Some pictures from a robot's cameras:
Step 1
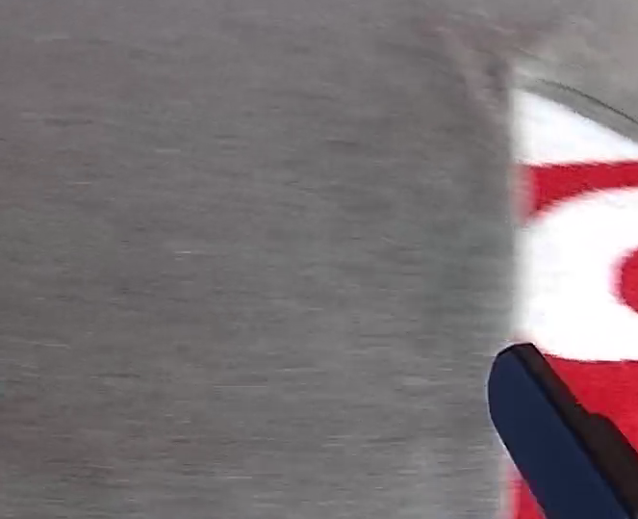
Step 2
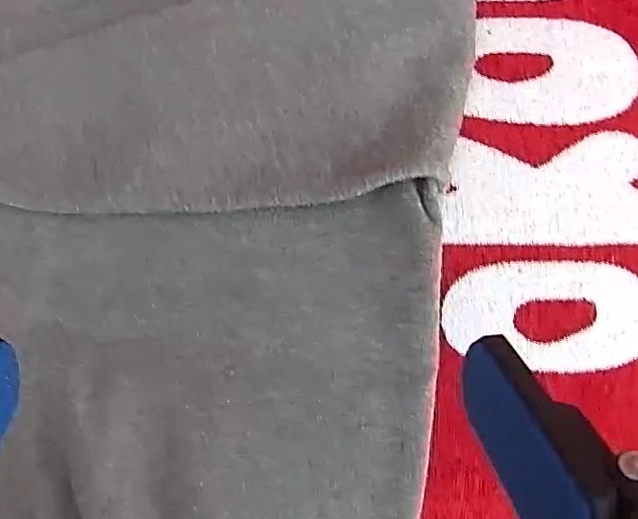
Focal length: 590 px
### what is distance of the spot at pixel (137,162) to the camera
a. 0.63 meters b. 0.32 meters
b

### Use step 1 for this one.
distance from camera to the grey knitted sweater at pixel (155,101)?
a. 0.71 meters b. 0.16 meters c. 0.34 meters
b

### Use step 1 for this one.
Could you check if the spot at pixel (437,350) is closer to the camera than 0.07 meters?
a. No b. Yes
a

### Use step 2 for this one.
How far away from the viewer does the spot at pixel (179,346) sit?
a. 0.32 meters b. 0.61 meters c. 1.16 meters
a

